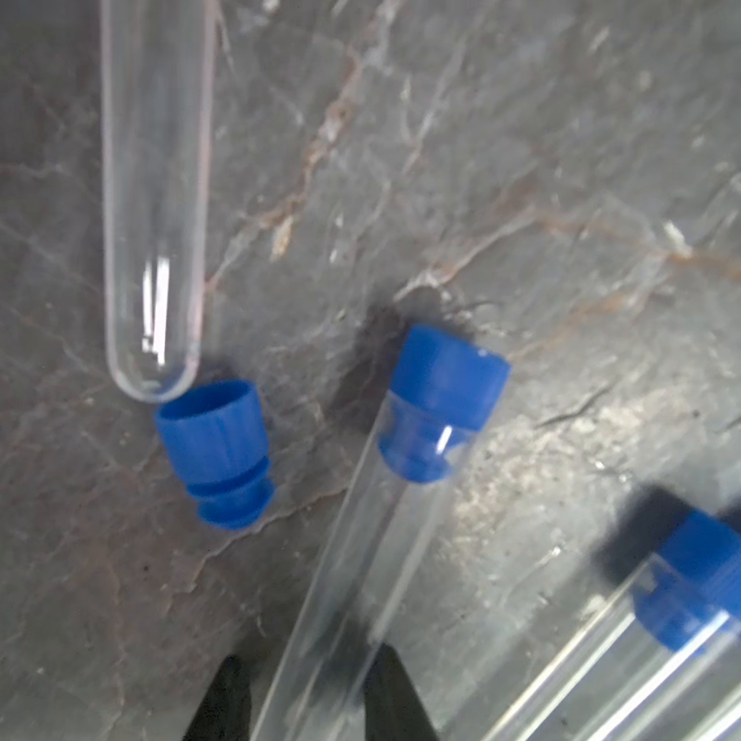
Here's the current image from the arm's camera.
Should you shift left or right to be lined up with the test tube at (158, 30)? left
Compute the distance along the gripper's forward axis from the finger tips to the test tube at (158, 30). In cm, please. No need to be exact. 2
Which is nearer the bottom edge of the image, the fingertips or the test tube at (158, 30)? the fingertips
